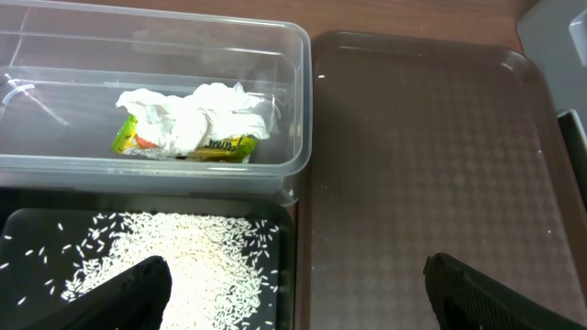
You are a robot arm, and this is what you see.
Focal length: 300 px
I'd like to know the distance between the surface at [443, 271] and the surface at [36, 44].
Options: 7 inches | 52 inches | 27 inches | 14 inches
14 inches
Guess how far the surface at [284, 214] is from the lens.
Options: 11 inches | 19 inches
11 inches
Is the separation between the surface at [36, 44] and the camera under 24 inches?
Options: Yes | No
Yes
